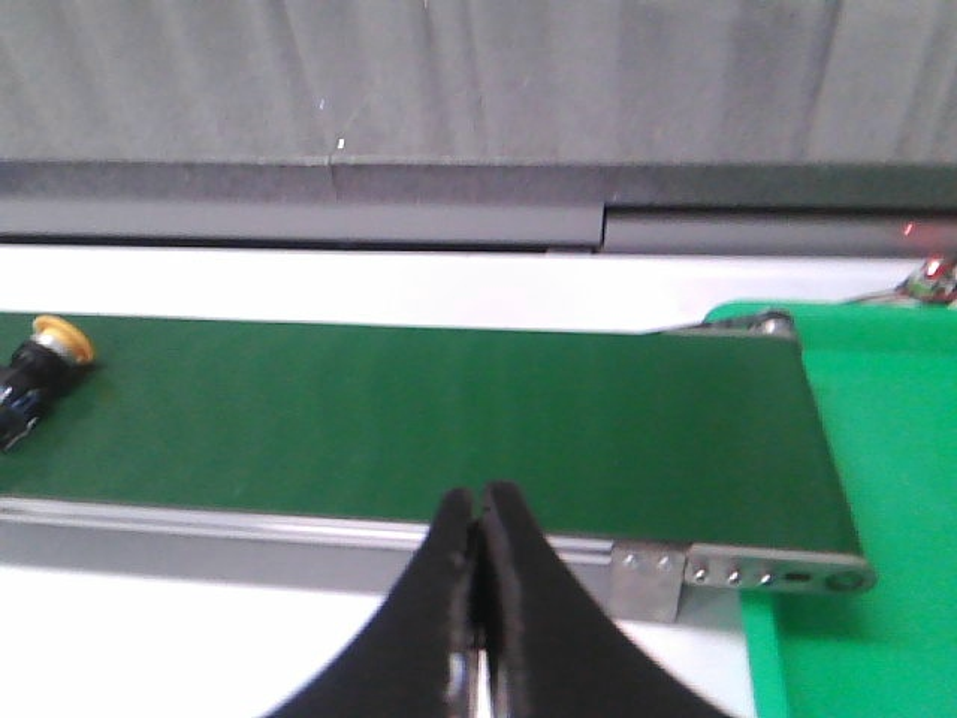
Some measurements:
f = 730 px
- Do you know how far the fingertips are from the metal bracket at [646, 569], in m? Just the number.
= 0.250
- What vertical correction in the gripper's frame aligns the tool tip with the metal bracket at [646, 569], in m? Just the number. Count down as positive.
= +0.149
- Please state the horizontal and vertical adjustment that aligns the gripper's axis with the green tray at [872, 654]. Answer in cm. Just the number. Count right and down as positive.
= [+18.8, +19.3]
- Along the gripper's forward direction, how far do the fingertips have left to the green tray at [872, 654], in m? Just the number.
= 0.178
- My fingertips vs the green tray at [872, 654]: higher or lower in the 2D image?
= higher
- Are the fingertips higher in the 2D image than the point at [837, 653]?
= yes
